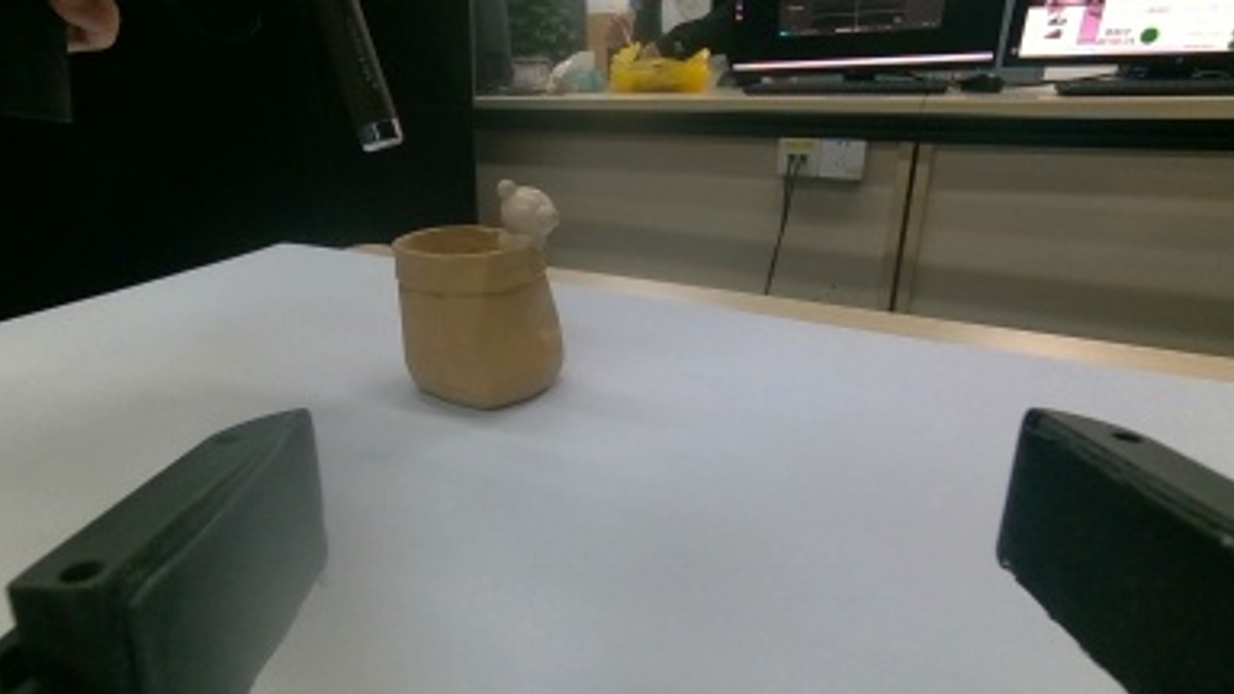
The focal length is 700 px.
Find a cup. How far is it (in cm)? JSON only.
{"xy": [477, 313], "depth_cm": 32.9}
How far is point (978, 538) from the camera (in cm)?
24.6
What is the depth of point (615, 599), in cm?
22.6
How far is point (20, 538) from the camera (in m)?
0.265
